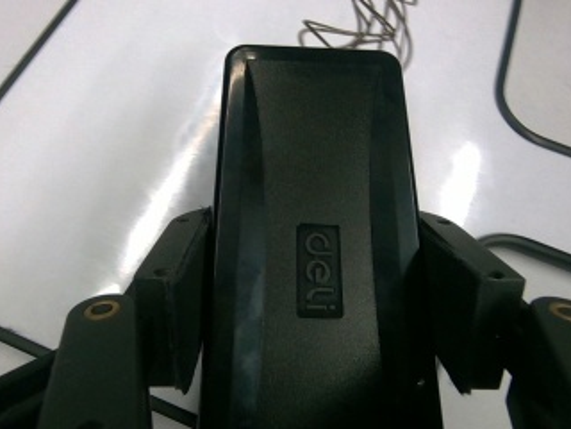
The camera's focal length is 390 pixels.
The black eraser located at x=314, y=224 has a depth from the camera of 82 millimeters.
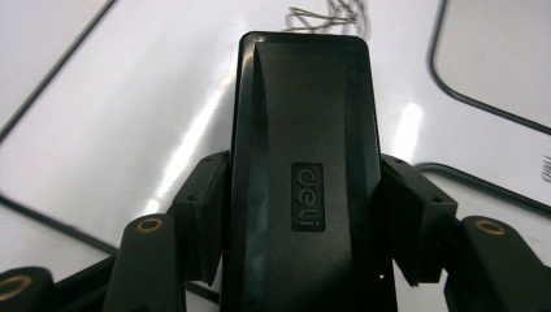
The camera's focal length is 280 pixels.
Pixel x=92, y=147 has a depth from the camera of 119 millimeters.
